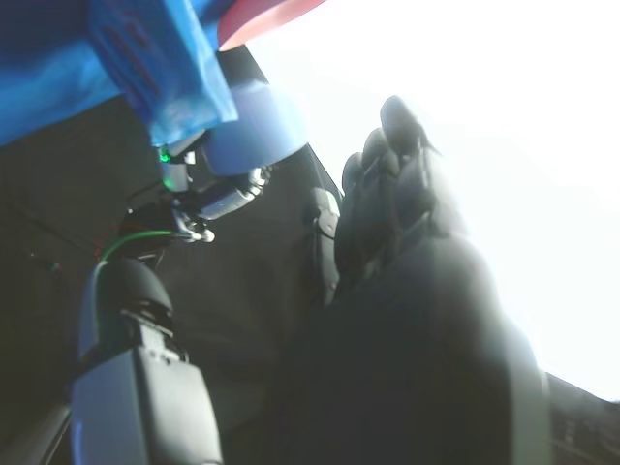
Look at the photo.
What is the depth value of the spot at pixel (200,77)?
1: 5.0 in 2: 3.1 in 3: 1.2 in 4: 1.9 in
1
